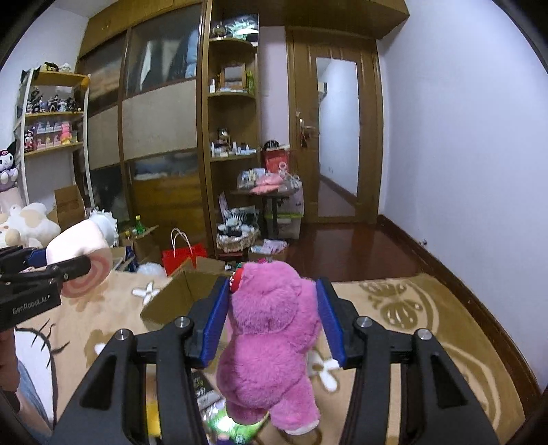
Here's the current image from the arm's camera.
Depth to the tall wooden wardrobe located at (x=160, y=130), please. I need it in mm. Tell me briefly. Answer: Depth: 1165 mm.
The pink plush bear located at (x=274, y=338) and the red paper bag located at (x=185, y=254): distance? I need it in mm. Tell me briefly. Answer: About 963 mm apart.
Let me know the depth of the red paper bag located at (x=185, y=254). I need it in mm. Tell me briefly. Answer: 954 mm, roughly.
